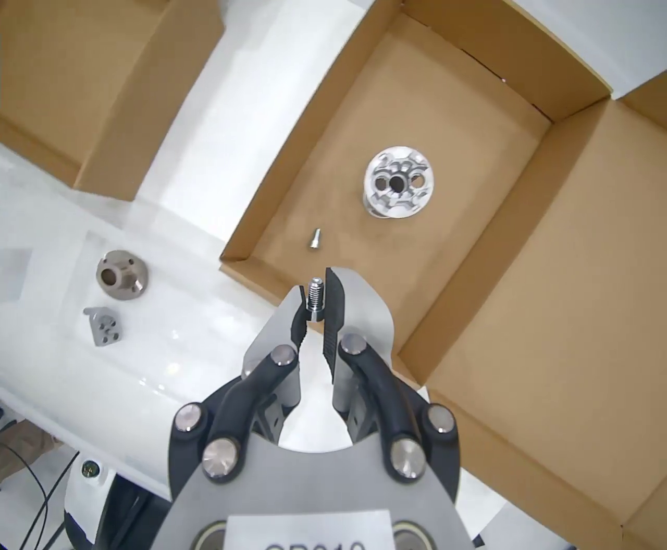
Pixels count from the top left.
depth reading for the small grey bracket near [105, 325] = 27.5 centimetres
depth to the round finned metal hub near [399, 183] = 21.3 centimetres
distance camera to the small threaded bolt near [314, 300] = 12.0 centimetres
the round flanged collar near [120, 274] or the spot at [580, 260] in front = the spot at [580, 260]
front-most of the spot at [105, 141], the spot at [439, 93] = the spot at [105, 141]
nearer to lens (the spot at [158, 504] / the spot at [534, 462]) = the spot at [534, 462]
